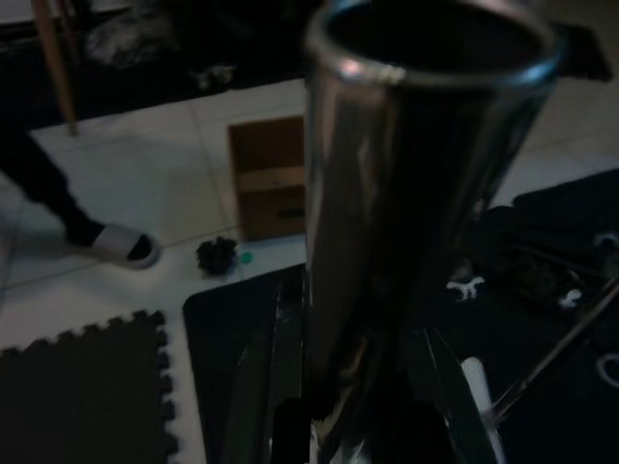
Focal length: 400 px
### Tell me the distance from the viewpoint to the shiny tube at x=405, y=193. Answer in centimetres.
Roughly 4.6 centimetres.

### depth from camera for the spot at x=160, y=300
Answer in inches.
It's about 36.2 inches away.

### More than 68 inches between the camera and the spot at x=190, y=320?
nope

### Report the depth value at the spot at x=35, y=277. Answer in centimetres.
The spot at x=35, y=277 sits about 96.6 centimetres away.

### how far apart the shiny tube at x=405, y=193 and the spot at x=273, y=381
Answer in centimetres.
Just about 3.9 centimetres.

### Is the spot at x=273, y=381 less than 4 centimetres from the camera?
nope

